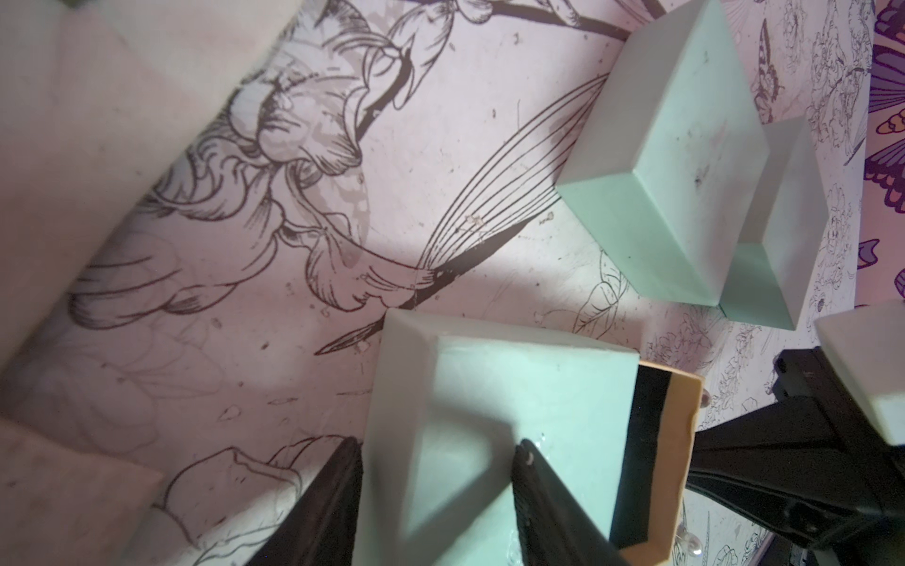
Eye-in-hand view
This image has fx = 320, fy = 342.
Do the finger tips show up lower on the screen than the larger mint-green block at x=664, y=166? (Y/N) Y
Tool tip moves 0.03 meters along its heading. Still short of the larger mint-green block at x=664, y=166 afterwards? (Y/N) Y
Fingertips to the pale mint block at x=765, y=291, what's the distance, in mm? About 234 millimeters
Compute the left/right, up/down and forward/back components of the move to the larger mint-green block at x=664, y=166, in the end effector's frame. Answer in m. 0.09 meters right, 0.07 meters up, 0.06 meters forward
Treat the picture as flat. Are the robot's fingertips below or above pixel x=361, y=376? Below
